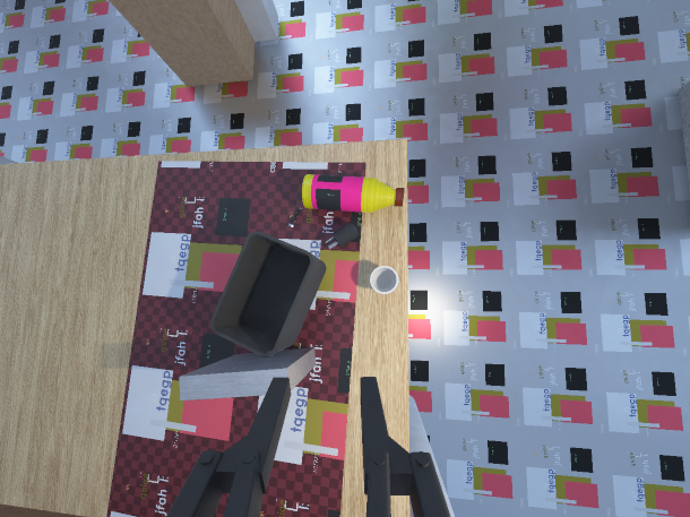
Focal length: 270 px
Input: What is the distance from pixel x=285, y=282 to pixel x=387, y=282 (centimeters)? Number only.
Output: 18.1
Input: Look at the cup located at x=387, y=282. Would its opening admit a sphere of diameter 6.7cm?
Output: no
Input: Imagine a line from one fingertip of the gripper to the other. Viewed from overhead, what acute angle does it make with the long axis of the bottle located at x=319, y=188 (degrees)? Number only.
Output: 7
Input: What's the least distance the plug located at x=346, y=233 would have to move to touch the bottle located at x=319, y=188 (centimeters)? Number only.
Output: 1.7
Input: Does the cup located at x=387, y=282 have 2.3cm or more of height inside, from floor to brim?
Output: yes
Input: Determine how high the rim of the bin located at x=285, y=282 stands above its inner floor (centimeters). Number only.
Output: 8.9
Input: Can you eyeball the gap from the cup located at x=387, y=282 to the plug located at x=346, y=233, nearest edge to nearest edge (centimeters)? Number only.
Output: 6.7
